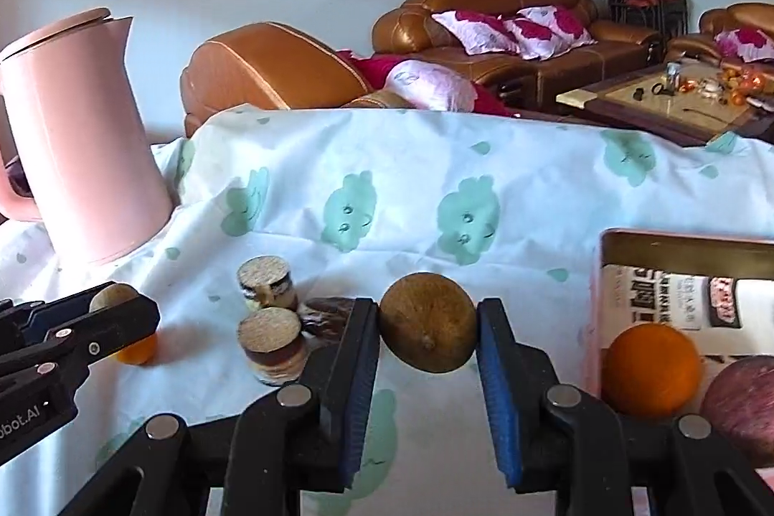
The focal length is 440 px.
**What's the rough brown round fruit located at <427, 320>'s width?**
~2.6 centimetres

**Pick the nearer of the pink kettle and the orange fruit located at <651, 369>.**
the orange fruit

